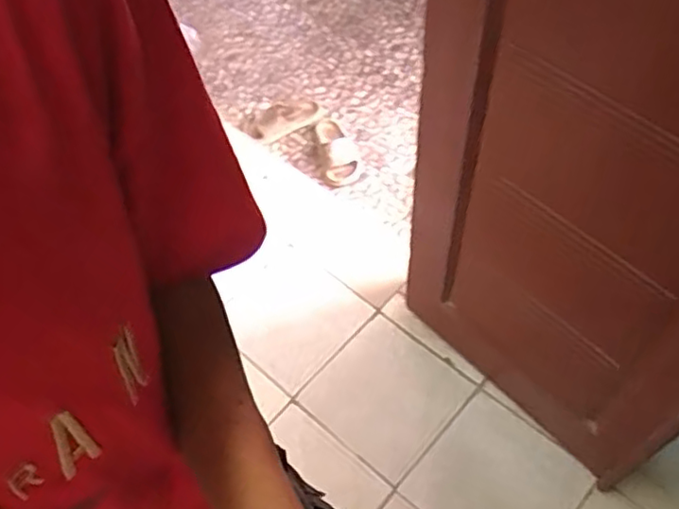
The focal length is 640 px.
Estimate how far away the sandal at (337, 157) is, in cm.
188.5
